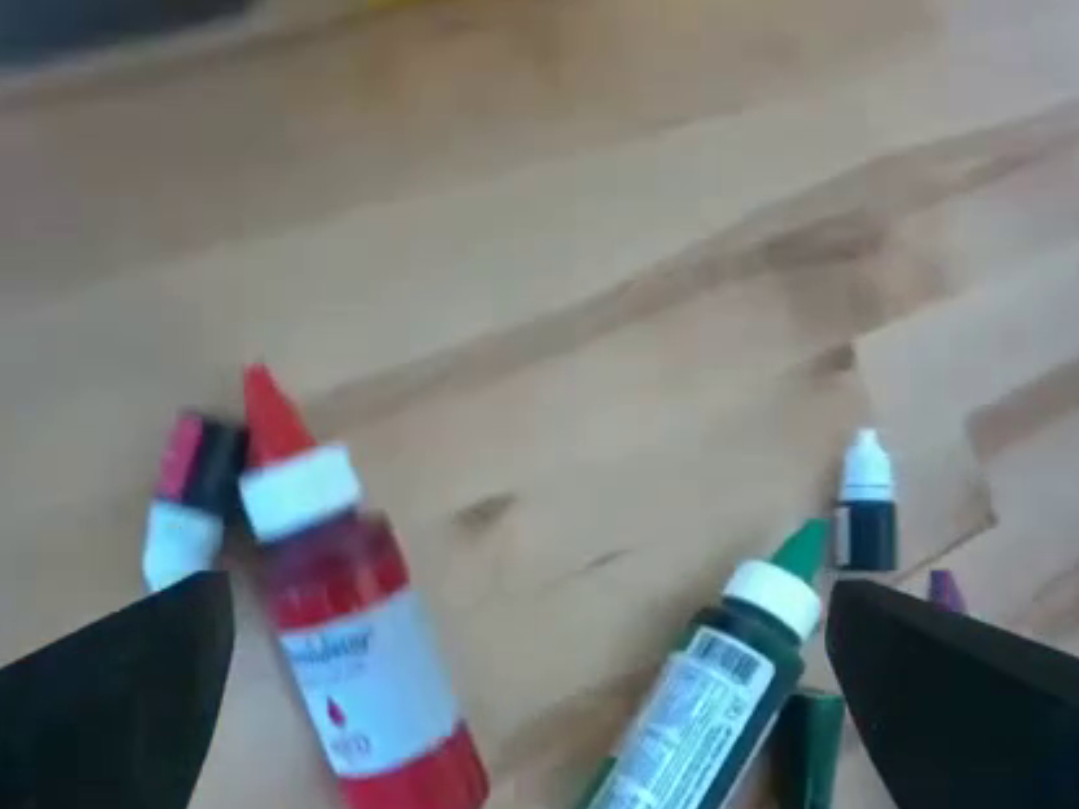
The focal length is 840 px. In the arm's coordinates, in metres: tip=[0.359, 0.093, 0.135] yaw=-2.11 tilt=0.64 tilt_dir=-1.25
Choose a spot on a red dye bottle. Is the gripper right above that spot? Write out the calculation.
Red dye bottle: at (351, 621)
Going straight down, the gripper lands at: (330, 591)
Offset right in the image ≈ 0.005 m
Offset up in the image ≈ -0.006 m
Image right, in the arm's axes = (cos(yaw), sin(yaw)) = (cos(-2.11), sin(-2.11)) = (-0.513, -0.858)
Image up, in the arm's axes = (-sin(yaw), cos(yaw)) = (0.858, -0.513)
Move = offset right × image right + offset up × image up = 0.005 × (-0.513, -0.858) + (-0.006) × (0.858, -0.513) = (-0.008, -0.001) m
Target = tip + move = (0.359, 0.093) + (-0.008, -0.001) = (0.351, 0.092) m
Distance to move = √((-0.008)² + (-0.001)²) = 0.008 m
Lined up (within 0.02 m)? 0.008 < 0.02, so yes
